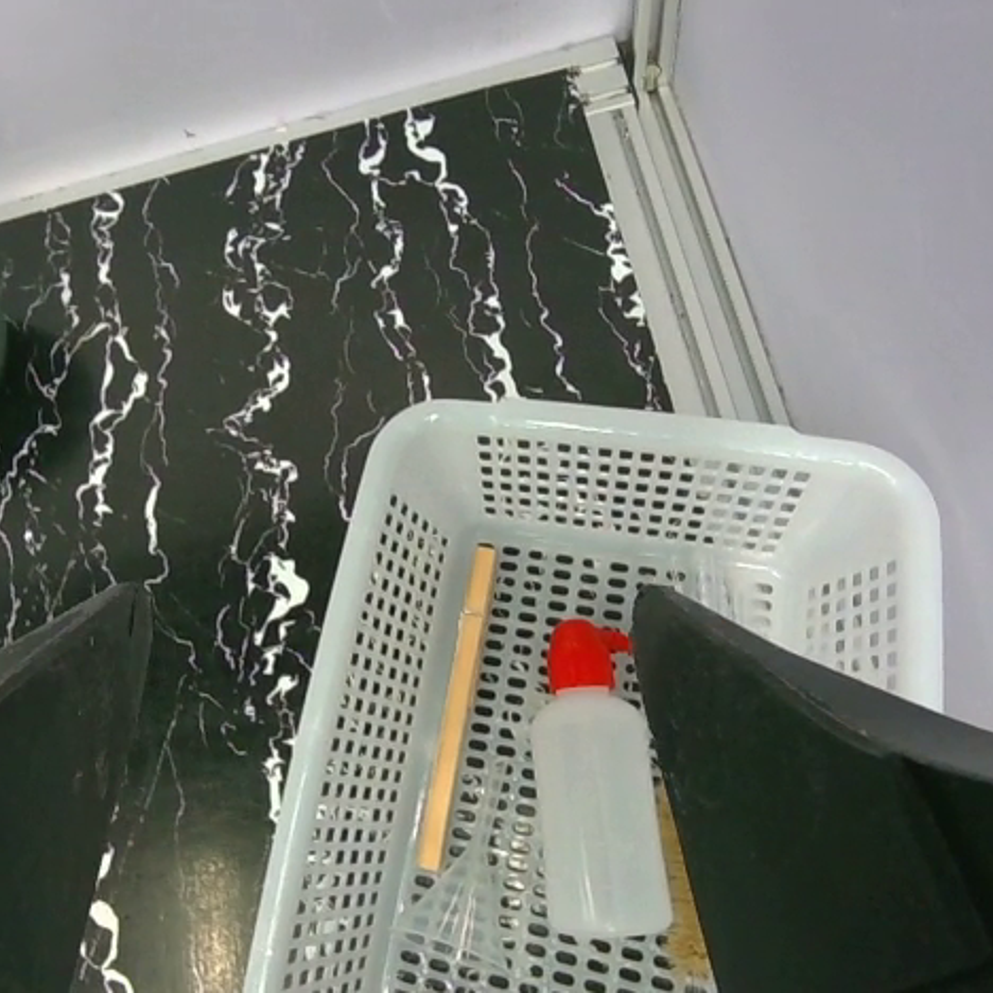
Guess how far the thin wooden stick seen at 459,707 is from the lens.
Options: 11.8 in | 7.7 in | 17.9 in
17.9 in
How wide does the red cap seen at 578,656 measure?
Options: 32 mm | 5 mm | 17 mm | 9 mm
32 mm
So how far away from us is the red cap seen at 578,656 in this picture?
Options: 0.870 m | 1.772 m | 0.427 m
0.427 m
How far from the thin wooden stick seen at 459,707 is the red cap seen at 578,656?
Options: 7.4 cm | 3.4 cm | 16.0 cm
7.4 cm
